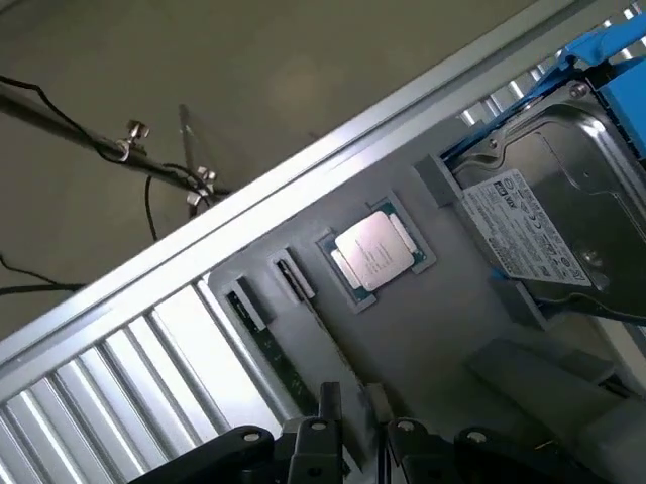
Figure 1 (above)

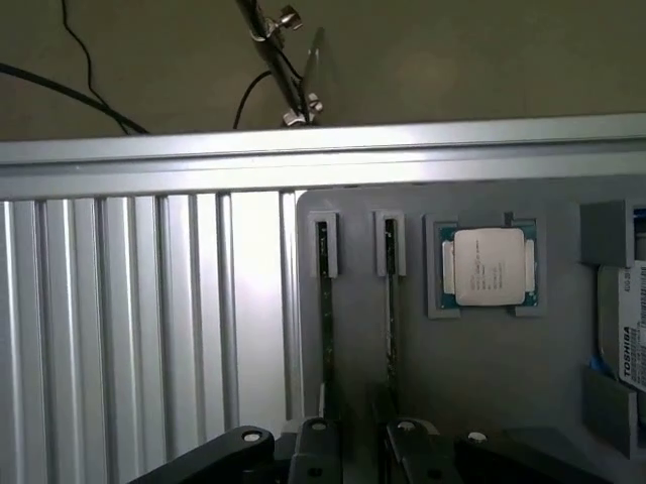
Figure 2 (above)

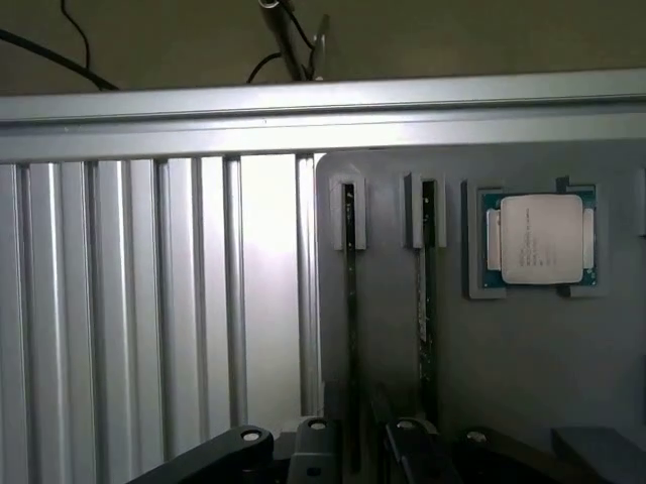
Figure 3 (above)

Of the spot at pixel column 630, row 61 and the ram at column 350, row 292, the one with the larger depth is the spot at pixel column 630, row 61.
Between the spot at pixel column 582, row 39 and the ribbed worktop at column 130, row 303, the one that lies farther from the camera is the spot at pixel column 582, row 39.
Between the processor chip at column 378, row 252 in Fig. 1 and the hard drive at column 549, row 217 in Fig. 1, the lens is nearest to the hard drive.
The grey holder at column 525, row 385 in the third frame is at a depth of twenty centimetres.
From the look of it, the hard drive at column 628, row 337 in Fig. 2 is nineteen centimetres from the camera.
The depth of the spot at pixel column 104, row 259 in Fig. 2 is twenty-five centimetres.
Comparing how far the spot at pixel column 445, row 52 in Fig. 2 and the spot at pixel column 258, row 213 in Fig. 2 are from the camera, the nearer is the spot at pixel column 258, row 213 in Fig. 2.
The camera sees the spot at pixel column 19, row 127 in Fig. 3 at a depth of twenty-two centimetres.
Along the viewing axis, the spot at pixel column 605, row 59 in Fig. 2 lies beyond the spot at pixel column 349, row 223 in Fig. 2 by eighty-two centimetres.
